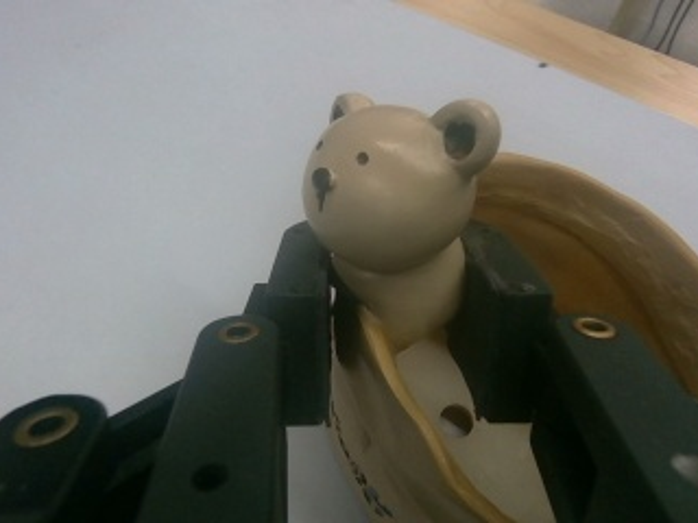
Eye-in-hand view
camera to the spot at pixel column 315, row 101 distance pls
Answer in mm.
233 mm.
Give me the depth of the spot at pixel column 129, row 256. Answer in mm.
176 mm.
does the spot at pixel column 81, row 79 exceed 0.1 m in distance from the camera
Yes.
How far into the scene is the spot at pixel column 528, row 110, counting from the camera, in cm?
23.6 cm.
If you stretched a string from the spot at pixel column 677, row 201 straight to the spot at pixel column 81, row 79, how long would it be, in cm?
28.5 cm.
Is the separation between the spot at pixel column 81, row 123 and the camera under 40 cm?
Yes.
